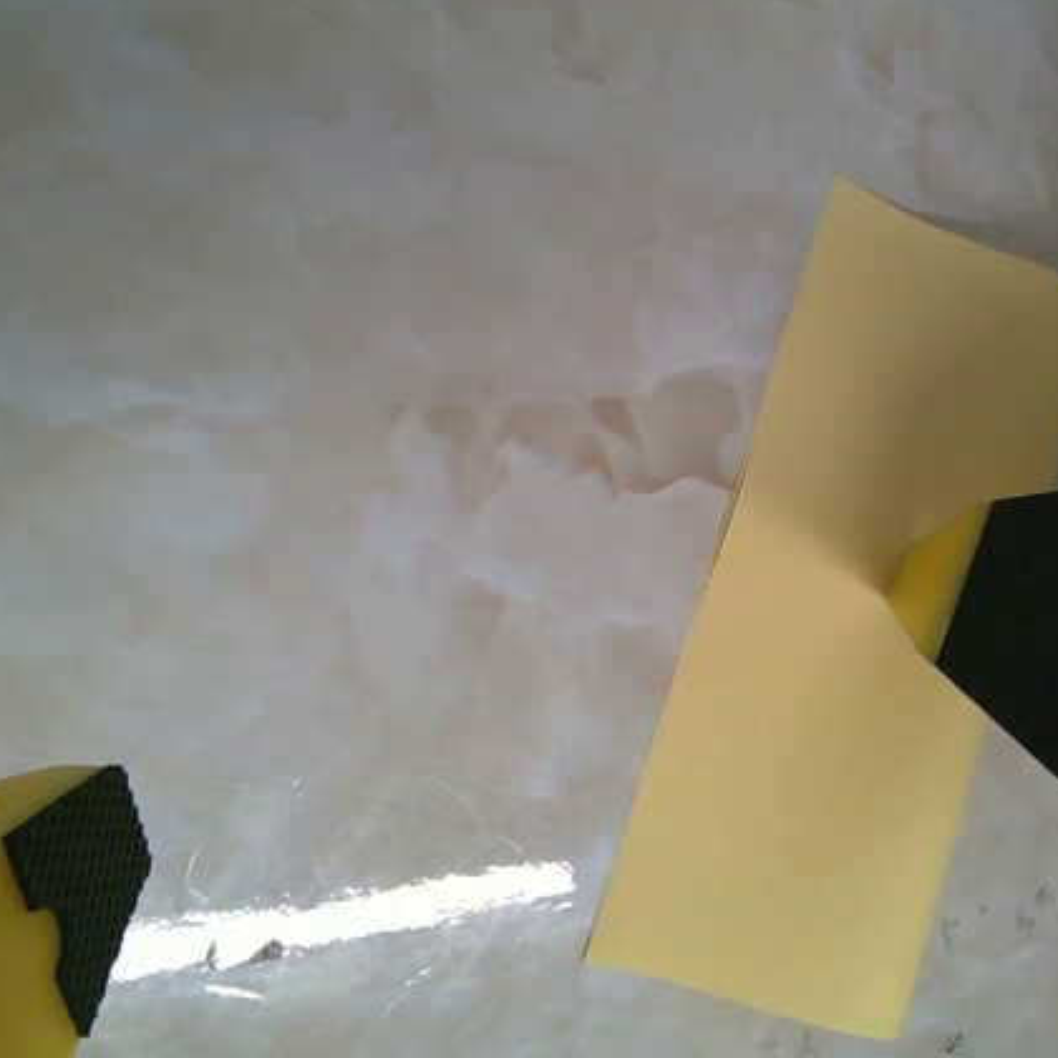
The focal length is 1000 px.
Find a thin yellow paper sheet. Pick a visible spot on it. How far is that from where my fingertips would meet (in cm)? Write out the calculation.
Where the fingertips would meet: pixel (624, 823), depth ≈ 9.4 cm
Thin yellow paper sheet: pixel (797, 812), depth ≈ 24.8 cm
Forward = object depth - fingertip depth = 24.8 - 9.4 = 15.4 cm
Right of the fingertips ≈ 4.5 cm
Down from the fingertips ≈ 5.4 cm
Total distance = sqrt(forward^2 + right^2 + down^2) = sqrt(15.4^2 + 4.5^2 + 5.4^2) = 16.9 cm
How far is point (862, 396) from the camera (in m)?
0.25
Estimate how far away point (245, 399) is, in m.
0.17
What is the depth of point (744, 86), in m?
0.22
